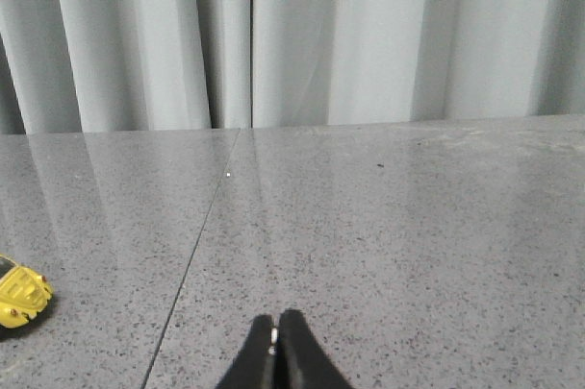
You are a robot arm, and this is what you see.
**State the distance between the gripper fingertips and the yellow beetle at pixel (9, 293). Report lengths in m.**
0.208

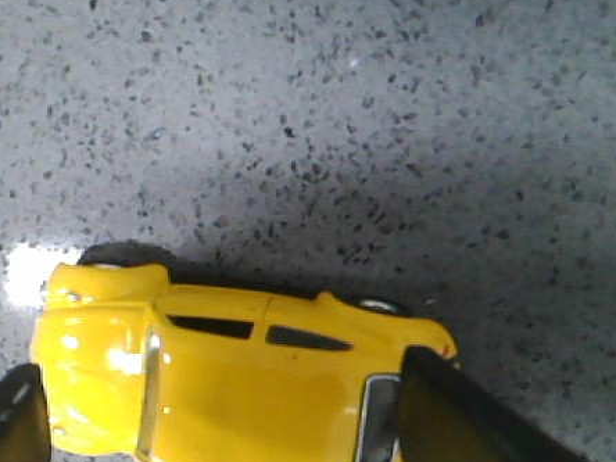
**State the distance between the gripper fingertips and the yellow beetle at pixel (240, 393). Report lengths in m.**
0.028

